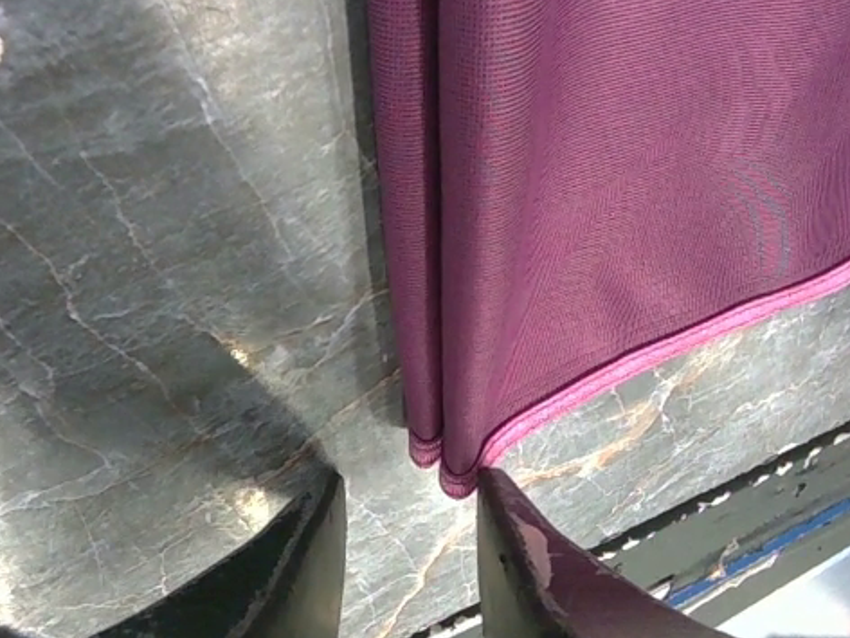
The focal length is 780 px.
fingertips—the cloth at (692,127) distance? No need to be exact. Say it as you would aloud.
eight centimetres
